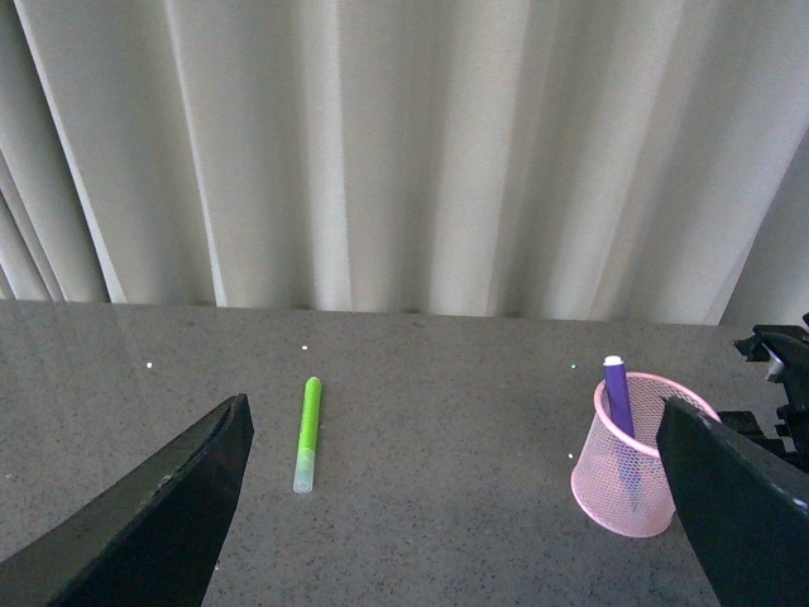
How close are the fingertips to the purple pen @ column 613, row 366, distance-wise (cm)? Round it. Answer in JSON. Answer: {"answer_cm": 32}
